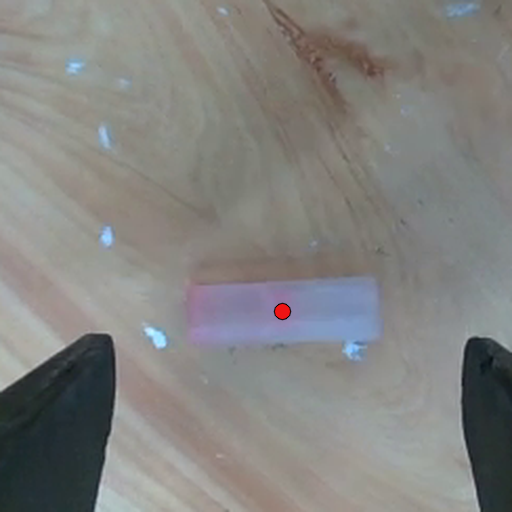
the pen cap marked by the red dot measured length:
4.1 cm
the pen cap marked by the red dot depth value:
17.4 cm
